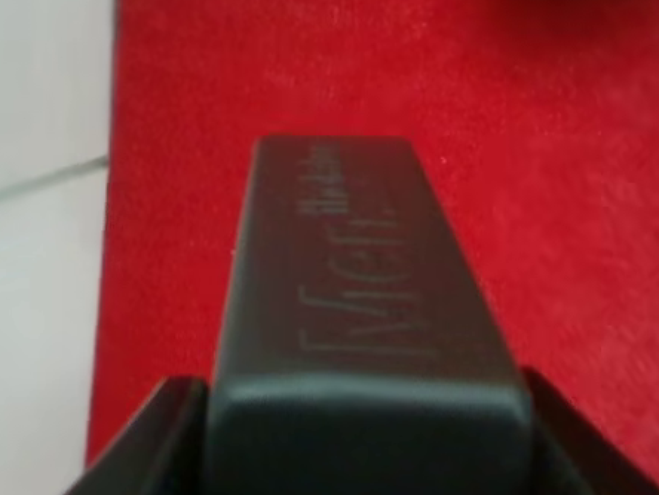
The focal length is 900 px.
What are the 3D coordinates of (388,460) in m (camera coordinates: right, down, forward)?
(0.006, 0.022, 0.095)

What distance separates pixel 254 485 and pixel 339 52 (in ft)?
0.87

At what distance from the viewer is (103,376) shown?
1.370ft

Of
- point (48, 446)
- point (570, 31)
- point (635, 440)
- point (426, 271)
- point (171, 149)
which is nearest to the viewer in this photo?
point (426, 271)

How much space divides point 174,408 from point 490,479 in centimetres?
3.6

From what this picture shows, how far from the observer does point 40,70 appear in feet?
1.09

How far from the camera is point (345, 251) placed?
0.13 meters

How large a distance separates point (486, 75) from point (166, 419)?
0.823 ft

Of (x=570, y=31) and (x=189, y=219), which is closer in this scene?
(x=570, y=31)

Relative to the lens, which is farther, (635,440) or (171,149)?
(171,149)

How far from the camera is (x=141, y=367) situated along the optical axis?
1.346ft

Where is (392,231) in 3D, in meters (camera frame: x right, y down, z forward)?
(0.009, -0.002, 0.136)

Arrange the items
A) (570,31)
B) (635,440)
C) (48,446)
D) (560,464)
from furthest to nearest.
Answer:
(48,446) > (635,440) > (570,31) > (560,464)

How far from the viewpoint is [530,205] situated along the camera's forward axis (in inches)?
13.17

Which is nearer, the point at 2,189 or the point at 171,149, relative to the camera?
the point at 2,189

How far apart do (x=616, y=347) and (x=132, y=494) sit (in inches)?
11.09

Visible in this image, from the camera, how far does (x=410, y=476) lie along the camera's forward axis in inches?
3.77

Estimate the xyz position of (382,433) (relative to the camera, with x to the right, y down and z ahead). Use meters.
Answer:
(0.005, 0.019, 0.094)

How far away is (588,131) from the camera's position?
0.32m

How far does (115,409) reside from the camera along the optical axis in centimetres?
42.0

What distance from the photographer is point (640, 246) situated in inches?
12.81

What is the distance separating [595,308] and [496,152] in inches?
2.67
